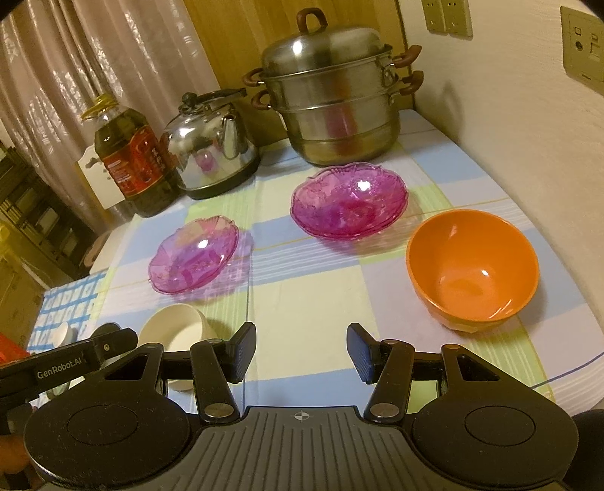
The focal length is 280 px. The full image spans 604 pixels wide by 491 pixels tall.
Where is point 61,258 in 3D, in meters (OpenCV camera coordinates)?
(-1.856, -0.021, 1.611)

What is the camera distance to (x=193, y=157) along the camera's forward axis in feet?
1.873

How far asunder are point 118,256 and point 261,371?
50.8 centimetres

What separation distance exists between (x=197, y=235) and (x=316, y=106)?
0.329 metres

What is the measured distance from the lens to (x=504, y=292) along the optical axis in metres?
0.259

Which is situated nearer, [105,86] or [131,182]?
[131,182]

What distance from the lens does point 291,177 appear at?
589mm

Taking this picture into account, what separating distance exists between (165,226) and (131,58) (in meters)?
1.323

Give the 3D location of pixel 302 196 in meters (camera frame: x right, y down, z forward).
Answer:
(0.003, -0.107, 0.458)

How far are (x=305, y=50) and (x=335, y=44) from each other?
0.053 metres

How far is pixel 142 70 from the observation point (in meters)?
1.143

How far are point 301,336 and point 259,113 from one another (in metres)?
0.597

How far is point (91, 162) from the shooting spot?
1214mm

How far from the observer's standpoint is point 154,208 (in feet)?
2.153

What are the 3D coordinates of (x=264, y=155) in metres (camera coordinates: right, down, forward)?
(-0.094, -0.276, 0.699)

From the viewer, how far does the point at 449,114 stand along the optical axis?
508 millimetres

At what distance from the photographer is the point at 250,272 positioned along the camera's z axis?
1.432ft

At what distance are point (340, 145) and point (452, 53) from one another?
1.036 feet

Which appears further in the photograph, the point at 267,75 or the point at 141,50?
the point at 141,50

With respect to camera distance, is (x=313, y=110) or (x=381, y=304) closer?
(x=381, y=304)

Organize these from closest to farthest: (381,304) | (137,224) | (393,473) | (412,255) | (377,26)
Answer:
(393,473) < (412,255) < (381,304) < (377,26) < (137,224)

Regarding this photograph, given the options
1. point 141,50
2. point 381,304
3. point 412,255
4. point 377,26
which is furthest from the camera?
point 141,50

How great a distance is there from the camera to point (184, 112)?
560 millimetres
